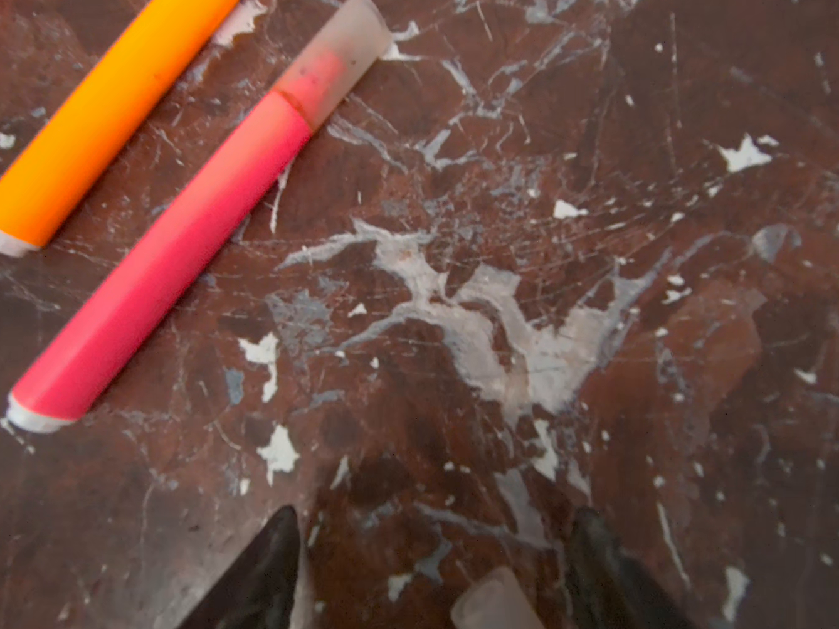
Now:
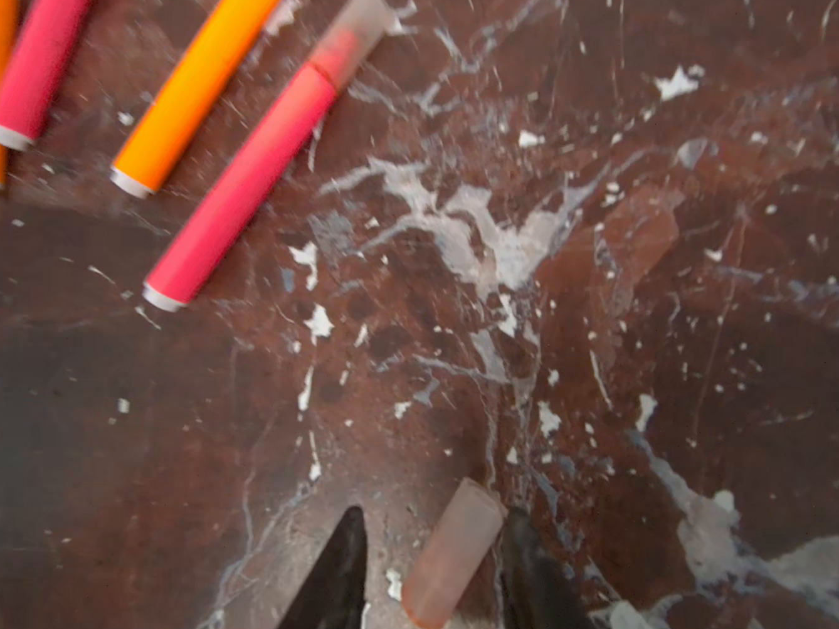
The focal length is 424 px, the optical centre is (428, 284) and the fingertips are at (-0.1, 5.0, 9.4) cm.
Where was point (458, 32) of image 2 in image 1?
[473, 66]
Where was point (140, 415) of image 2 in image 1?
out of view
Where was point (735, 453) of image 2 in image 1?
out of view
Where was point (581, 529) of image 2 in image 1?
out of view
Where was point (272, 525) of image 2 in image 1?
out of view
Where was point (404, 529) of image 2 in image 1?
out of view
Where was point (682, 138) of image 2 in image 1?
[757, 222]
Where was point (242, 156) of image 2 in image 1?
[175, 206]
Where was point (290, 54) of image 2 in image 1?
[248, 74]
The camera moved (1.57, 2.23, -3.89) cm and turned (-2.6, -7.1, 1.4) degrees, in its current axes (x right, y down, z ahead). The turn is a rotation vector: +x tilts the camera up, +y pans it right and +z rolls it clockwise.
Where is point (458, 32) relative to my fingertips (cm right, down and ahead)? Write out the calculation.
In image 1: (473, 66)
Lens distortion: small
Corrected for the turn = (473, 66) rotated by (2.6, 7.1, -1.4) degrees = (523, 34)
Shift in x = 523 - 458 = 65 px
Pixels from centre = 523 - 428 = 95 px
Depth = (focal length × move right - pixels from centre × move ahead) / shift = (424 × 1.57 - 95 × (-3.89)) / 65 = (665.68 - (-369.55)) / 65 = 1035.23 / 65 = 15.9 cm
Right of the camera ≈ 1.1 cm
Down from the camera ≈ -8.8 cm
From the fingertips = (right, down, depth) - fingertips = (1.1, -8.8, 15.9) - (-0.1, 5.0, 9.4) = (1.2, -13.8, 6.5) cm
Would the fingertips close on that exact spot? no
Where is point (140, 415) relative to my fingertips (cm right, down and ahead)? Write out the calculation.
In image 1: out of view, so can't triangulate
Estimated depth ≈ 15.9 cm
Right of the camera ≈ -10.8 cm
Down from the camera ≈ 4.6 cm
From the fingertips = (right, down, depth) - fingertips = (-10.8, 4.6, 15.9) - (-0.1, 5.0, 9.4) = (-10.7, -0.4, 6.5) cm
Would the fingertips close on that exact spot? no
